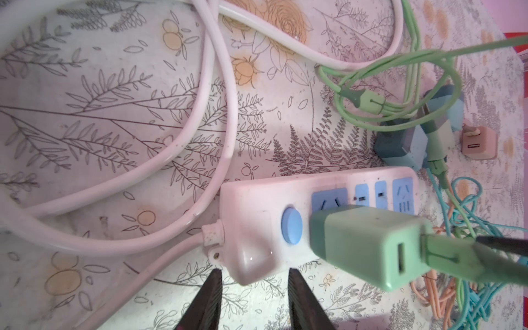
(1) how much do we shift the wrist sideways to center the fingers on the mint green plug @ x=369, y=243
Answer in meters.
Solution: It's 0.048 meters right.
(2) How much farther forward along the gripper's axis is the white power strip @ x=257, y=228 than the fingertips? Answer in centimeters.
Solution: About 1.0 centimeters along the axis.
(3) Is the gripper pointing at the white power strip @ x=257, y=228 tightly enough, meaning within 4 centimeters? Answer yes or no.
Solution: yes
